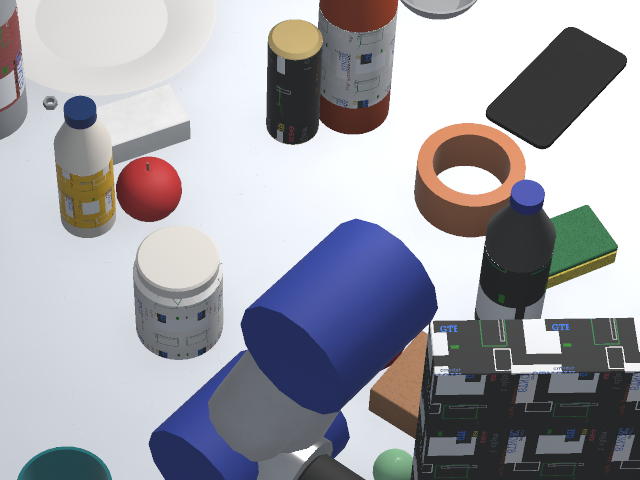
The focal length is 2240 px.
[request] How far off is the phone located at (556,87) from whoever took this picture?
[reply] The camera is separated from the phone located at (556,87) by 229 cm.
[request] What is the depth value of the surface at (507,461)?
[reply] The depth at the surface at (507,461) is 186 cm.
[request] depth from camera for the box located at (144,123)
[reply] Seen from the camera, the box located at (144,123) lies at a depth of 222 cm.
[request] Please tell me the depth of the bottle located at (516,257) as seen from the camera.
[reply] The bottle located at (516,257) has a depth from the camera of 200 cm.
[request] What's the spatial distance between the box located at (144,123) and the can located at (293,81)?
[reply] Measured point to point, the box located at (144,123) and the can located at (293,81) are 16 cm apart.
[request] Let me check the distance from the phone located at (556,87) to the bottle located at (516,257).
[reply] Taking depth into account, the phone located at (556,87) and the bottle located at (516,257) are 35 cm apart.
